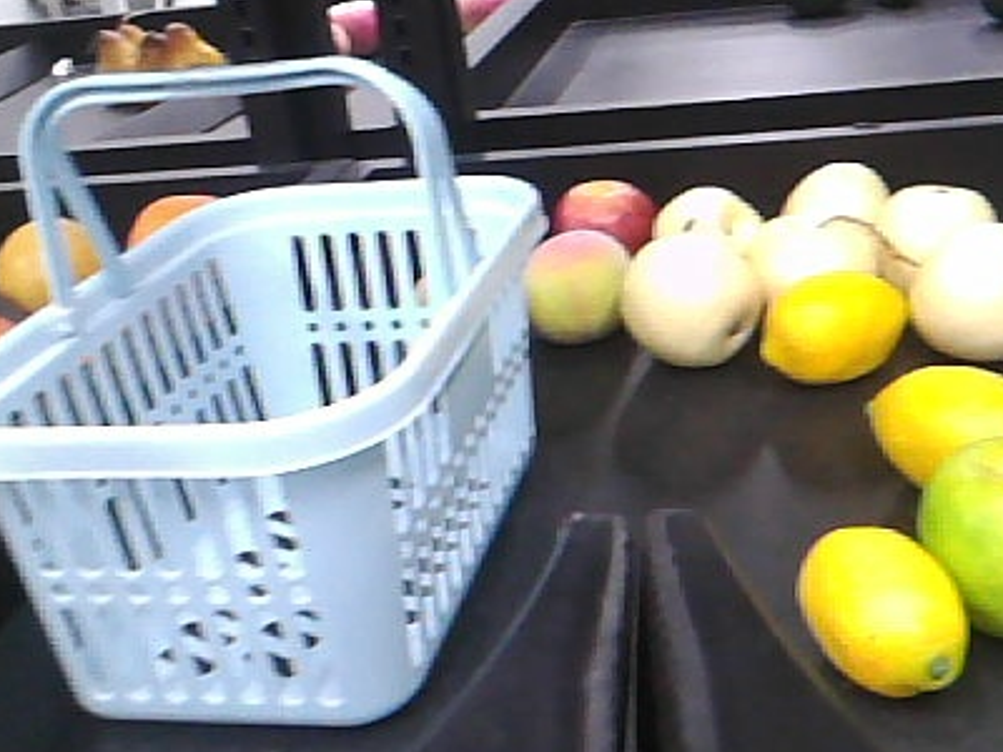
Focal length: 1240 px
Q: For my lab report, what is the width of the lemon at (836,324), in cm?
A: 8.1 cm
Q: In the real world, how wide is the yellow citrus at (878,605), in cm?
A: 5.6 cm
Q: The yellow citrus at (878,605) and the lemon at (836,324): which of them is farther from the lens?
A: the lemon
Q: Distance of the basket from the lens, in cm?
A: 41.9 cm
